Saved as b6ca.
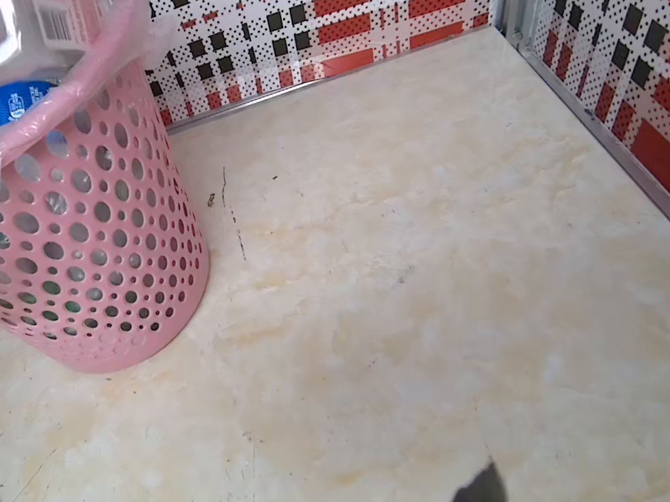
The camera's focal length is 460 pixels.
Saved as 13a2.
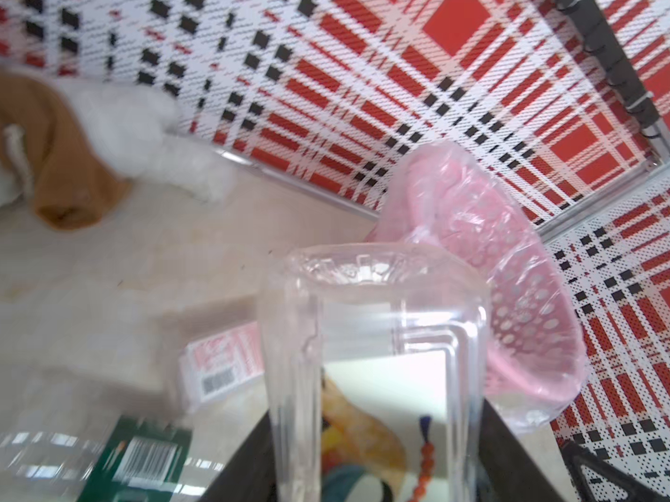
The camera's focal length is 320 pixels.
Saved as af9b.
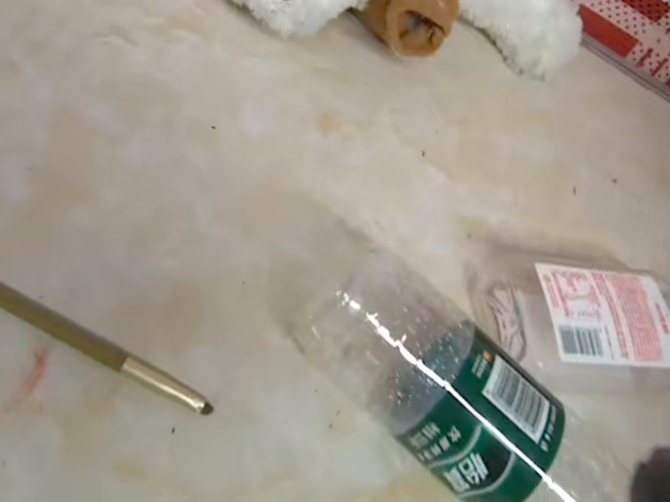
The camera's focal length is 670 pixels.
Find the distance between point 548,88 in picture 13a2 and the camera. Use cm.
Approximately 47.1cm
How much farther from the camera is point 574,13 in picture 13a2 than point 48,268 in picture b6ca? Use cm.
8.1cm
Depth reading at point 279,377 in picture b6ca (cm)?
Approximately 39.1cm
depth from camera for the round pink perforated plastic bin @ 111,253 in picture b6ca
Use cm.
Approximately 29.7cm
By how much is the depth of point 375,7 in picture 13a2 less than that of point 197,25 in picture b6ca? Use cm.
17.9cm
